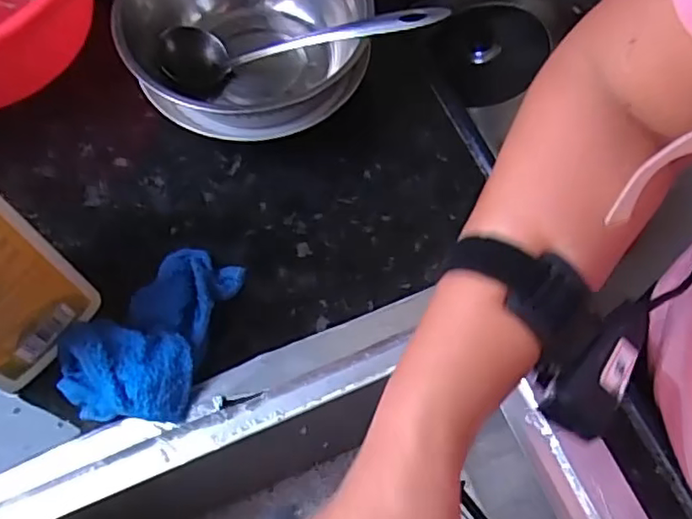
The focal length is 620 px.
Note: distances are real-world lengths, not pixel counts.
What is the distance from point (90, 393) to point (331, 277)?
7.54 inches

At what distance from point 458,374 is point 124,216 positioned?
35.9 centimetres

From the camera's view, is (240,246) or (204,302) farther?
(240,246)

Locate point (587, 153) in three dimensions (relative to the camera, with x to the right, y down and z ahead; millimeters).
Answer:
(110, -48, 277)

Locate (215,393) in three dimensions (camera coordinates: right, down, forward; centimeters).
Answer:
(-9.5, 9.8, 46.0)

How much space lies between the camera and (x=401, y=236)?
0.514 m

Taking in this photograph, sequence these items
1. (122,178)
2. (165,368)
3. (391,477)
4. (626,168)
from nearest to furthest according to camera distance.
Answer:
(391,477)
(626,168)
(165,368)
(122,178)

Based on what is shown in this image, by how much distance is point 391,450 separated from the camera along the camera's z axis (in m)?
0.255

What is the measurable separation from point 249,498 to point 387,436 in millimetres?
394

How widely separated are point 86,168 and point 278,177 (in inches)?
6.51

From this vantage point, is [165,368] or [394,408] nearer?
[394,408]

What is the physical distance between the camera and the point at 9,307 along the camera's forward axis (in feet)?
1.337

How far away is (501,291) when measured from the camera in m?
0.269

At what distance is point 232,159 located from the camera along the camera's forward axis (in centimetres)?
54.6

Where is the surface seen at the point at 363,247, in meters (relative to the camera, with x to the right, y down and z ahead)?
(0.015, -0.010, 0.512)

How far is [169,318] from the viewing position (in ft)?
1.551

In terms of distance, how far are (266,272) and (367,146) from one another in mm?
143

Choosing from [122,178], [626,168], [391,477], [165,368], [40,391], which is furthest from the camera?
[122,178]

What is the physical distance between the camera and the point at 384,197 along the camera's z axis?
0.531 meters

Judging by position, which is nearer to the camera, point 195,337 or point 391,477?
point 391,477

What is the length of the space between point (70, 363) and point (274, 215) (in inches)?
7.47

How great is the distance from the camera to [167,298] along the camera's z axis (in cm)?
47.2

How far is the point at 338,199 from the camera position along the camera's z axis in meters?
0.529
